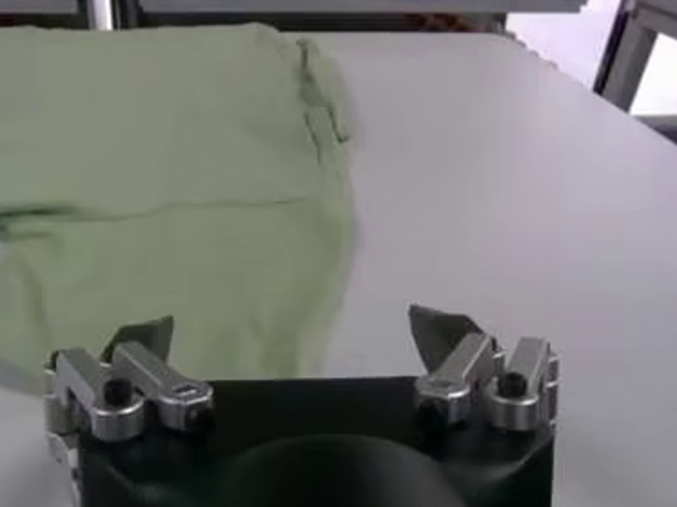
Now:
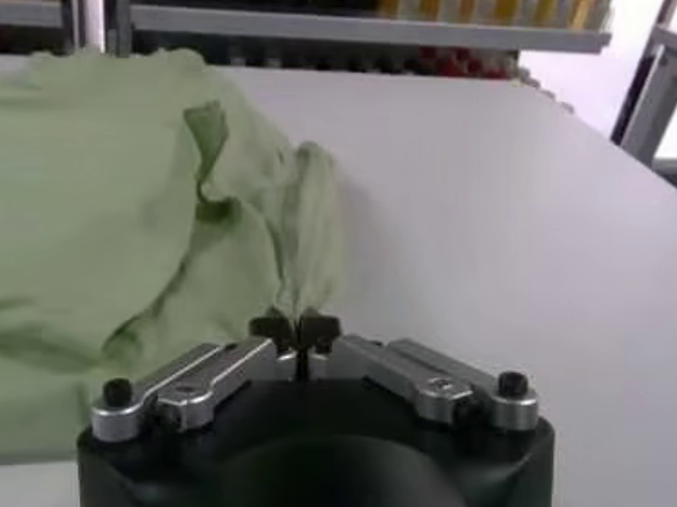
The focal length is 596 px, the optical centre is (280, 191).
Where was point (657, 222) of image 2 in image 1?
[600, 134]
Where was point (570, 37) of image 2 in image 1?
out of view
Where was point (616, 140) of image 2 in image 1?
[597, 93]
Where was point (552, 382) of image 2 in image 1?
[501, 239]
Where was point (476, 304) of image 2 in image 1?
[445, 193]
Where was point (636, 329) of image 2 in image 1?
[571, 205]
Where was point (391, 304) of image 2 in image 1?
[378, 194]
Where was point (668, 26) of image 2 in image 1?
out of view
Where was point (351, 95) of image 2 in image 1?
[343, 50]
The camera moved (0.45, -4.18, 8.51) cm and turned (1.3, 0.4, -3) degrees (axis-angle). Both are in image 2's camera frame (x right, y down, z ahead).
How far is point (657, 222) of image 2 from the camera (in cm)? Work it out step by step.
In image 1: (600, 134)
Lens distortion: small
Corrected for the turn = (600, 134) rotated by (-1.3, -0.4, 3) degrees = (596, 164)
Disparity in x = 596 - 657 = -61 px
Pixels from centre = 596 - 280 = 316 px
Depth = (focal length * move right - pixels from centre * move ahead) / disparity = (596 * 0.45 - 316 * 8.51) / (-61) = (268.2 - 2689.16) / (-61) = -2420.96 / (-61) = 39.7 cm
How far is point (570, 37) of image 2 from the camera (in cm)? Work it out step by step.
In image 1: out of view, so can't triangulate
Depth: about 110.9 cm
